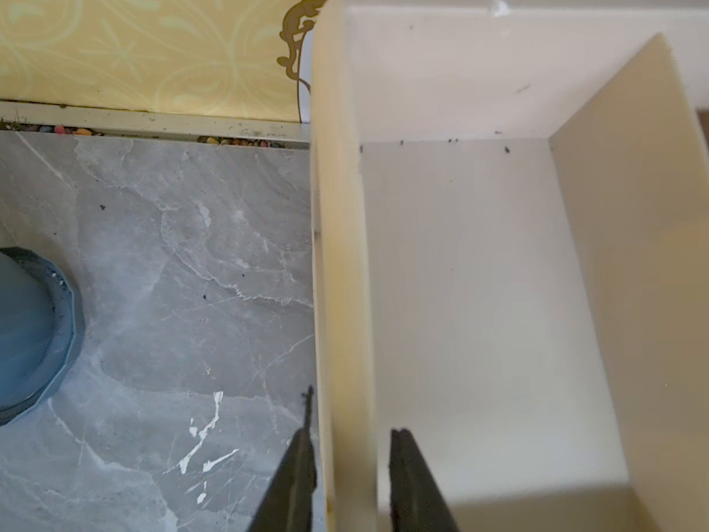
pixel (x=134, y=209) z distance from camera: 14 in.
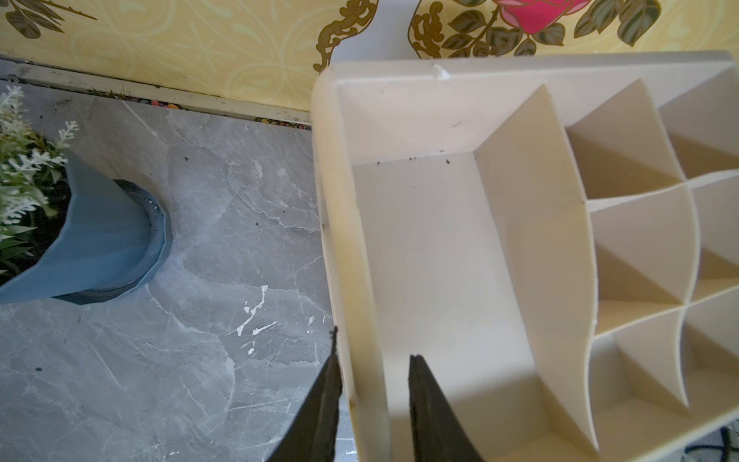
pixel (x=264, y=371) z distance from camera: 12 in.
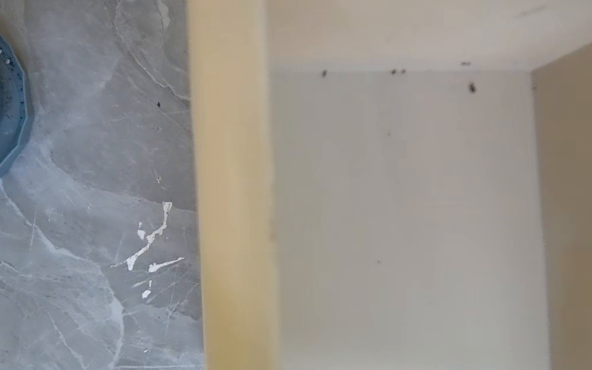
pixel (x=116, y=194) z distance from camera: 12 in.
